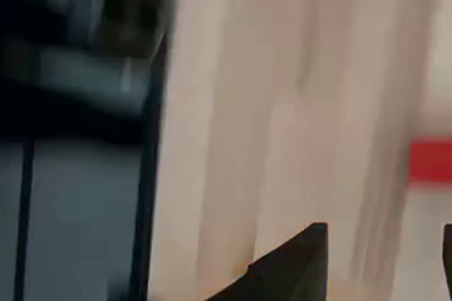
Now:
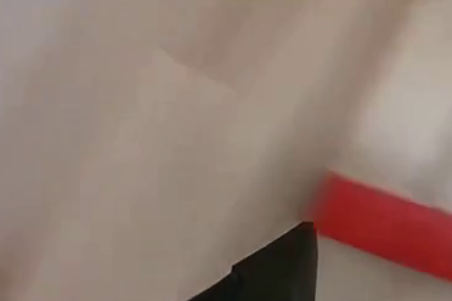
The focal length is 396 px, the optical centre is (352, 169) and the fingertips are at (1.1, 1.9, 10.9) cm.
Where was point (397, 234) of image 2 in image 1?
out of view
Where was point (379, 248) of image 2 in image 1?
out of view
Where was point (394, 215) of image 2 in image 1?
out of view
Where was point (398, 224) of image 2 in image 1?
out of view
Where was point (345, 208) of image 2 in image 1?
[435, 158]
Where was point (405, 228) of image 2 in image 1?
out of view
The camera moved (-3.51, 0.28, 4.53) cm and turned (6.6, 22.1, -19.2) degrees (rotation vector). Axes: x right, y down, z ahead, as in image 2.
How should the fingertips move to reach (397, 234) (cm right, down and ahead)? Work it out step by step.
In image 1: out of view, so can't triangulate
Depth by eye ≈ 15.2 cm
Right of the camera = (x − centre x) × depth / focal length = (397 − 352) × 15.2 / 396 = 1.7 cm
Down from the camera = (y − centre y) × depth / focal length = (234 − 169) × 15.2 / 396 = 2.5 cm
From the fingertips = (right, down, depth) − fingertips = (1.7, 2.5, 15.2) − (1.1, 1.9, 10.9) = (0.6, 0.6, 4.3) cm
Between the fingers? no
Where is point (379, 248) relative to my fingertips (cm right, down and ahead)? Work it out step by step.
In image 1: out of view, so can't triangulate
Depth by eye ≈ 15.1 cm
Right of the camera = (x − centre x) × depth / focal length = (379 − 352) × 15.1 / 396 = 1.0 cm
Down from the camera = (y − centre y) × depth / focal length = (248 − 169) × 15.1 / 396 = 3.0 cm
From the fingertips = (right, down, depth) − fingertips = (1.0, 3.0, 15.1) − (1.1, 1.9, 10.9) = (-0.1, 1.1, 4.2) cm
Between the fingers? no
